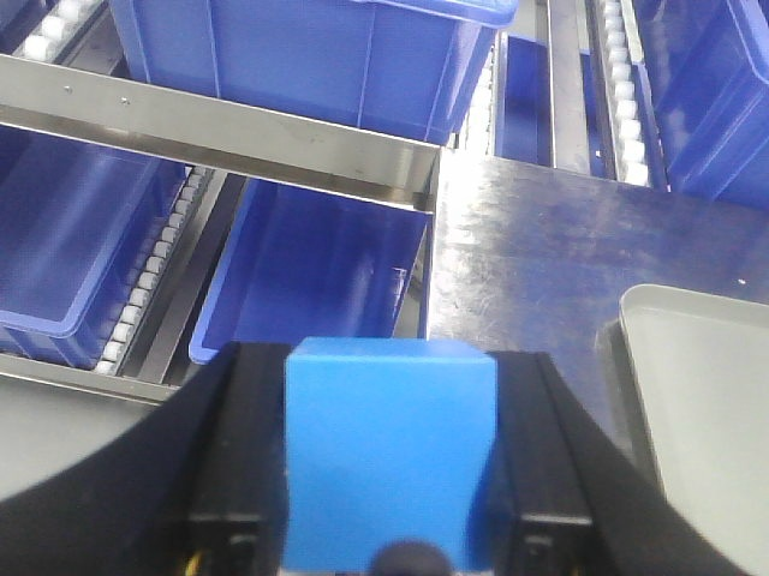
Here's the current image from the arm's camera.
**Question:** 2 in of clearance, enough for the blue block at [391, 419]? Yes or no?
**Answer:** yes

**Question:** Report the depth value at the blue block at [391, 419]. Measure in inches. Tell me briefly.
**Answer:** Close to 4 in.

